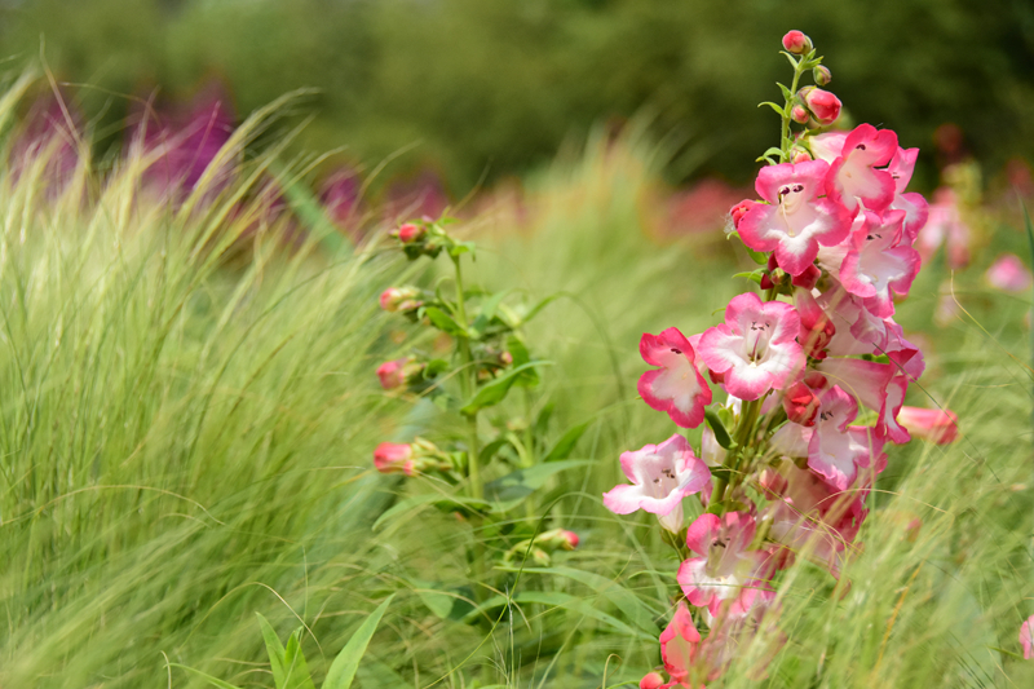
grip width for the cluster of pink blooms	11.6 cm.
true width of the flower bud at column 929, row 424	1.4 cm.
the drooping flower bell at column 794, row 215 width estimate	3.8 cm.
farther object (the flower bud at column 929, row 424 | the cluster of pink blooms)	The flower bud.
